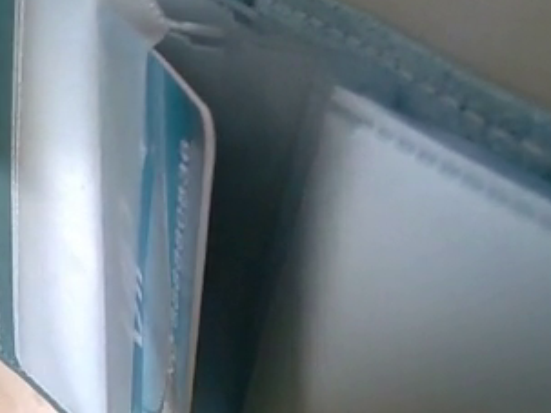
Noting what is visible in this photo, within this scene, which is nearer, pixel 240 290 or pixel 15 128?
pixel 240 290

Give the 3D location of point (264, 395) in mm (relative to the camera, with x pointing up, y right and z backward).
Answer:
(-24, -1, -91)

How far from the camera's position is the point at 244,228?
0.089 m

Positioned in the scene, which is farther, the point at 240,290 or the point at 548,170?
the point at 240,290

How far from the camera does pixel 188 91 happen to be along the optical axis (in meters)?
0.081

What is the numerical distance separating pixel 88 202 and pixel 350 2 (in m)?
0.056

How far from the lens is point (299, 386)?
8.6 cm

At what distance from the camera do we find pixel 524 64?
0.071m

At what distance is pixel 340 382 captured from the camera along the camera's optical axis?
80mm

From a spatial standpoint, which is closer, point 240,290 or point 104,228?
point 240,290

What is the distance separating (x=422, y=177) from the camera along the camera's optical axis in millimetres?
70

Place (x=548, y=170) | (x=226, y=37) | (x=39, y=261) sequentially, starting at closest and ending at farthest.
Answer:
(x=548, y=170), (x=226, y=37), (x=39, y=261)

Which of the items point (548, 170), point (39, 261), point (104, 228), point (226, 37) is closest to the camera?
point (548, 170)

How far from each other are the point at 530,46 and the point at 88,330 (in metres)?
0.090

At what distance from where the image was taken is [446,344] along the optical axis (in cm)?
7.1

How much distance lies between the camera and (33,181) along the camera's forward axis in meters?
0.127

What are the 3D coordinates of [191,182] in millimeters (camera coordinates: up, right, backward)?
(3, -10, -81)

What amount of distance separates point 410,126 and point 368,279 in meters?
0.016

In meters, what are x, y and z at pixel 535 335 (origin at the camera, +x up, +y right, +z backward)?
(-0.011, 0.022, -0.065)

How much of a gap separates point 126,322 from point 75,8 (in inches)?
1.91

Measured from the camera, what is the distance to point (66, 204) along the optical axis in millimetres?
121

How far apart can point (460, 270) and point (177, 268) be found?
0.113ft
